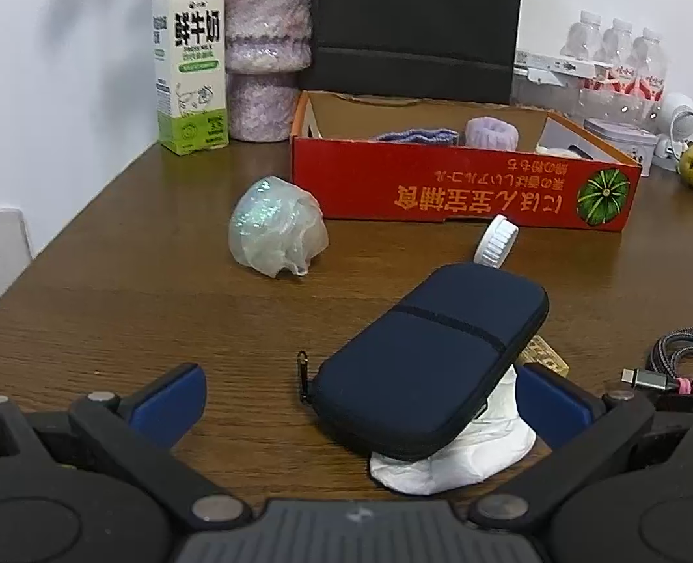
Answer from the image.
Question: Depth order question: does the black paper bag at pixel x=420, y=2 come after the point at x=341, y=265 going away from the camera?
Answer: Yes

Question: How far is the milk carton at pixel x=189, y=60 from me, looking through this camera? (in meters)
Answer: Roughly 0.505m.

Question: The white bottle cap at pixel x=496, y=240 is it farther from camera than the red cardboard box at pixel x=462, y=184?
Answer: No

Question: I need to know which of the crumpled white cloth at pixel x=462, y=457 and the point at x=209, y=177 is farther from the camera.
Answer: It's the point at x=209, y=177.

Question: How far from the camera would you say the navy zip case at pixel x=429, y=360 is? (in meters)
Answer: Close to 0.210m.

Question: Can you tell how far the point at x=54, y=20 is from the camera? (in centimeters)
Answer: I'd estimate 59.7cm.

